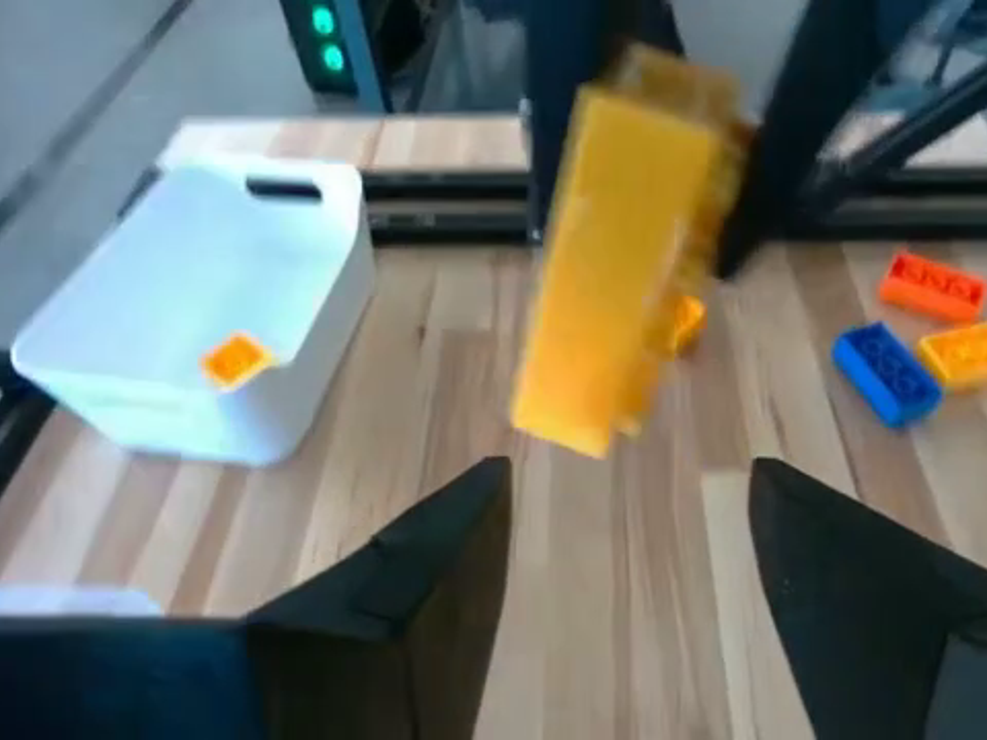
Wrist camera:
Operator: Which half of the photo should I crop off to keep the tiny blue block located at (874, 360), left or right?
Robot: left
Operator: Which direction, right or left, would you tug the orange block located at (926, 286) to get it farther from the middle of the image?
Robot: right
